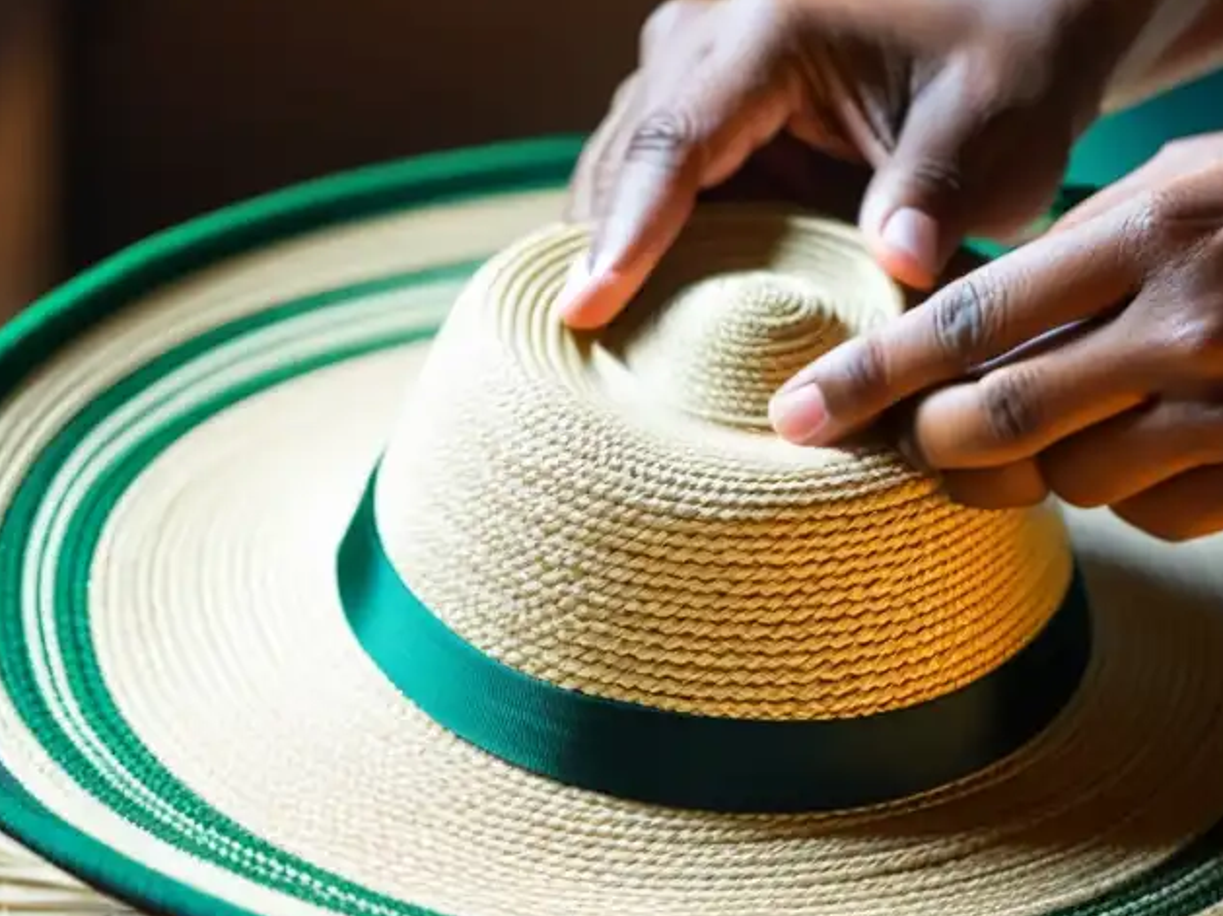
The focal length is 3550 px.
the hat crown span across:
155 mm.
